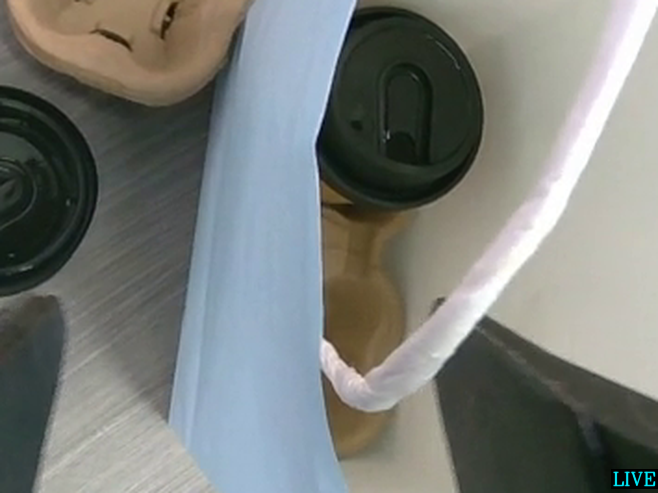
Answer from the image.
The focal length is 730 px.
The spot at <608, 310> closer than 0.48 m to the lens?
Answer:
yes
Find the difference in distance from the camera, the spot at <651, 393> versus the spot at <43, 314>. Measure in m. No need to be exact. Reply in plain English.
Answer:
From the camera, the spot at <651, 393> is more distant than the spot at <43, 314> by 0.11 m.
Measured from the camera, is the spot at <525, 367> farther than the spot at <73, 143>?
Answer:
no
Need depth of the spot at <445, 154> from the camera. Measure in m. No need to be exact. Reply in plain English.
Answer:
The camera is separated from the spot at <445, 154> by 0.31 m.
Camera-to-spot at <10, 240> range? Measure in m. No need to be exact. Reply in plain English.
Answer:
In this image, the depth of the spot at <10, 240> is roughly 0.31 m.
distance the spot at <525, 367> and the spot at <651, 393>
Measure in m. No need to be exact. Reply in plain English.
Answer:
The straight-line distance between the spot at <525, 367> and the spot at <651, 393> is 0.15 m.
